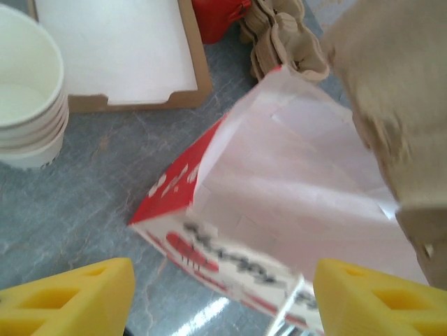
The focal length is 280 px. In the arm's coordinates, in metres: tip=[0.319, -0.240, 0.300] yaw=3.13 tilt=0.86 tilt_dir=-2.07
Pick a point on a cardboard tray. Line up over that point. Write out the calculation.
Cardboard tray: at (120, 49)
Going straight down, the gripper lands at: (115, 255)
Offset right in the picture ≈ -0.024 m
Offset up in the picture ≈ 0.277 m
Picture right, in the arm's axes = (cos(yaw), sin(yaw)) = (cos(3.13), sin(3.13)) = (-1.000, 0.012)
Picture up, in the arm's axes = (-sin(yaw), cos(yaw)) = (-0.012, -1.000)
Move = offset right × picture right + offset up × picture up = -0.024 × (-1.000, 0.012) + 0.277 × (-0.012, -1.000) = (0.021, -0.277) m
Goal = tip + move = (0.319, -0.240) + (0.021, -0.277) = (0.340, -0.517) m
Distance to move = √(0.021² + (-0.277)²) = 0.278 m
Already lined up (within 0.02 m)? 0.278 ≥ 0.02, so no
